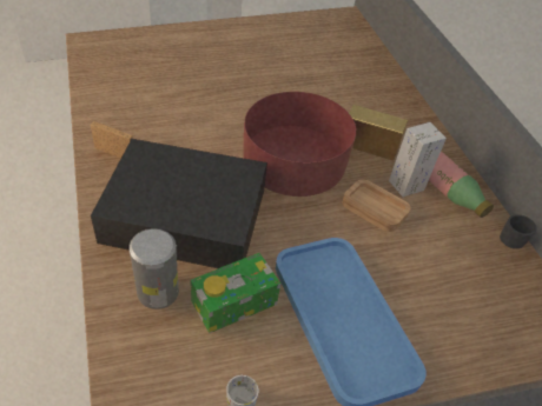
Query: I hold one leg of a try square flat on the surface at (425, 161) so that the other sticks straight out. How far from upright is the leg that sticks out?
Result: 90 degrees
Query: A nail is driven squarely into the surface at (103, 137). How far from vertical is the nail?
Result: 89 degrees
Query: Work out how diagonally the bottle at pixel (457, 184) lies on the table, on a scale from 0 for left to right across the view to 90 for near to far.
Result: 58 degrees
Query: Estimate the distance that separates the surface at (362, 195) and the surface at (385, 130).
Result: 14.1 cm
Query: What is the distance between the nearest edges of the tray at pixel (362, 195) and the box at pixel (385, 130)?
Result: 9.6 cm
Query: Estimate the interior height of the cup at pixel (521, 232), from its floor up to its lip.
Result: 3.5 cm
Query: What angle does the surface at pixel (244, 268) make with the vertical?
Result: 90 degrees
